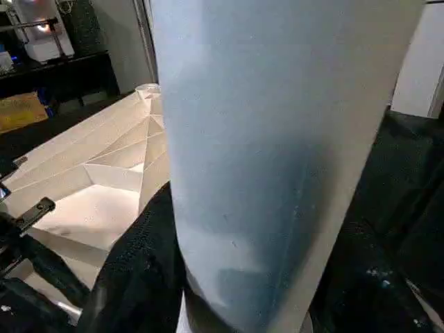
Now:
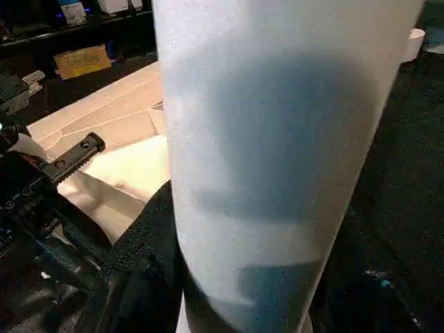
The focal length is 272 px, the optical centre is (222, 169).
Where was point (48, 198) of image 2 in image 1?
[25, 236]
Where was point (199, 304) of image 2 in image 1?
on the gripper
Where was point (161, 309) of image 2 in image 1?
on the gripper
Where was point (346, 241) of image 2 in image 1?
on the gripper
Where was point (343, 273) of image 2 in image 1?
on the gripper
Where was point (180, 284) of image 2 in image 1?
on the gripper
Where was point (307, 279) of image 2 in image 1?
on the gripper
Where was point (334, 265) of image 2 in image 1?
on the gripper
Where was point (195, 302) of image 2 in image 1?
on the gripper
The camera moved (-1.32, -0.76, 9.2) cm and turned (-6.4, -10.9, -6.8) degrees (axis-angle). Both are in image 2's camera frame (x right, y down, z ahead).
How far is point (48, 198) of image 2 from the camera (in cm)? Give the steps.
In image 1: (25, 236)
Lens distortion: small
Corrected for the turn = (25, 236) rotated by (6.4, 10.9, 6.8) degrees = (93, 181)
Disparity in x = 93 - 48 = 45 px
Pixels from centre = 93 - 222 = -129 px
Depth = (focal length × move right - pixels from centre × move ahead) / disparity = (272 × (-1.32) - (-129) × 9.2) / 45 = (-359.04 - (-1186.8)) / 45 = 827.76 / 45 = 18.4 cm
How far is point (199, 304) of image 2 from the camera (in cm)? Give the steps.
In image 1: it moves with the camera, so can't triangulate
Depth by eye ≈ 7.6 cm
